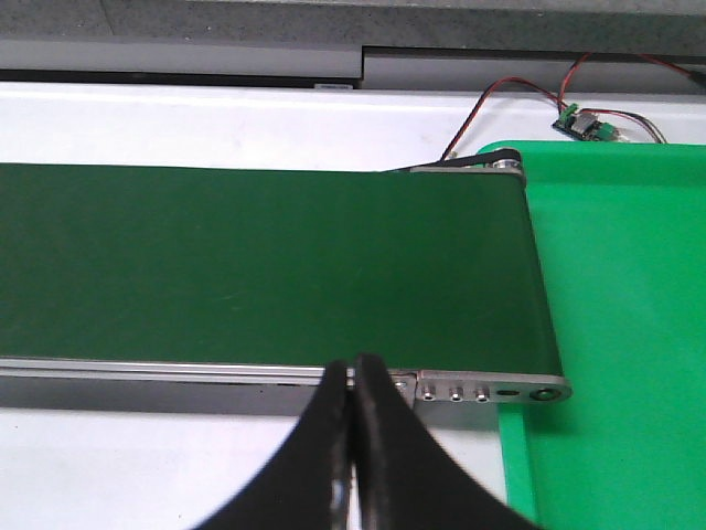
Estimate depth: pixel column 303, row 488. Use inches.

3 inches

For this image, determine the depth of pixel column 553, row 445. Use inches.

13 inches

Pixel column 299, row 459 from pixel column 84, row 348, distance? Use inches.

10 inches

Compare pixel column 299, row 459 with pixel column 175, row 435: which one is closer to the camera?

Pixel column 299, row 459

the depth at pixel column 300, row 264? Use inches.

13 inches

